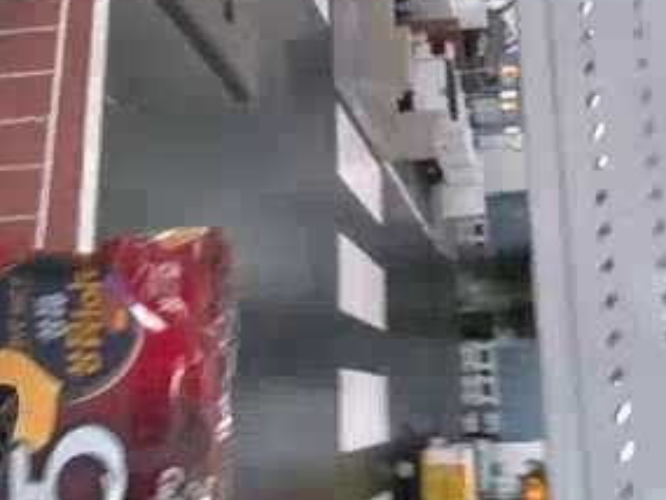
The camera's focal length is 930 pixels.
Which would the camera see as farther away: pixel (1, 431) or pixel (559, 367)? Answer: pixel (559, 367)
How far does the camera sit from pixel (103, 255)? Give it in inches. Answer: approximately 17.0 inches
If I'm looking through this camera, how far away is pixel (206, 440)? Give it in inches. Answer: approximately 17.1 inches
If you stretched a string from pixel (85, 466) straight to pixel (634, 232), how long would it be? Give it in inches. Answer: approximately 10.2 inches
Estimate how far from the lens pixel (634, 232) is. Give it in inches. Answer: approximately 16.1 inches
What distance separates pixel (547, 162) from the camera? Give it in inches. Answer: approximately 16.7 inches
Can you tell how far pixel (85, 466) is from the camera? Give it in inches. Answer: approximately 15.9 inches
